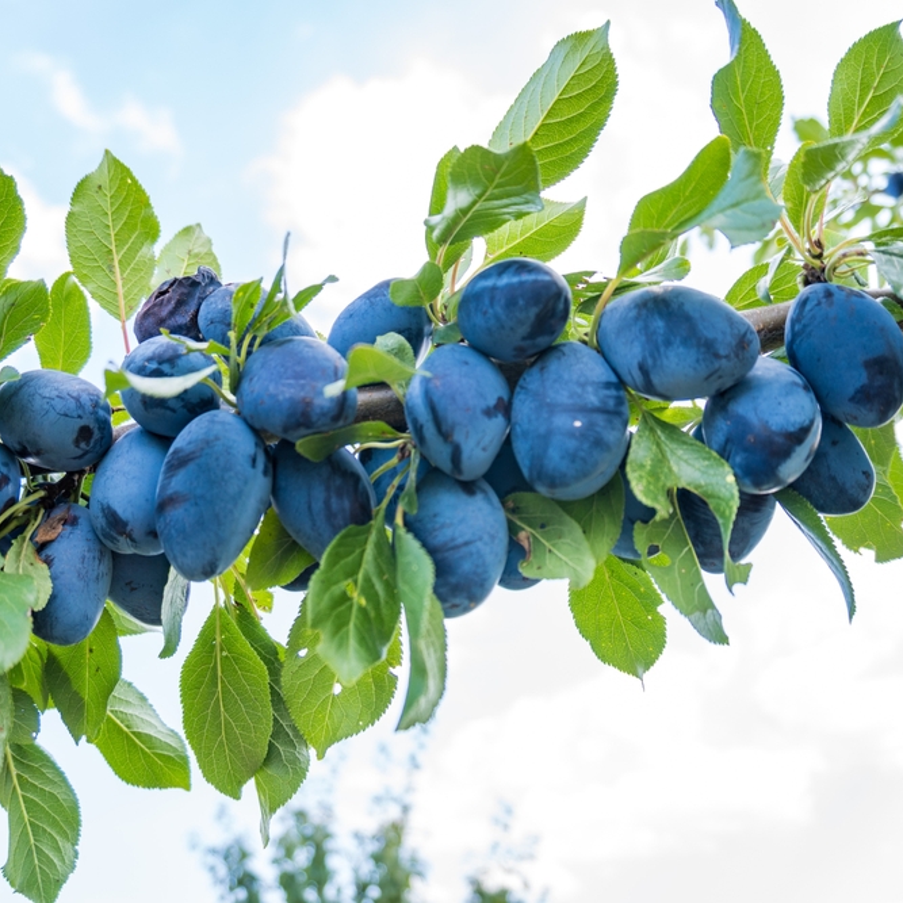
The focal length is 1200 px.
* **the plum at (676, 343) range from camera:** 29.2 cm
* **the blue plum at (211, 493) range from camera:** 28.7 cm
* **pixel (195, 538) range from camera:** 28.7 cm
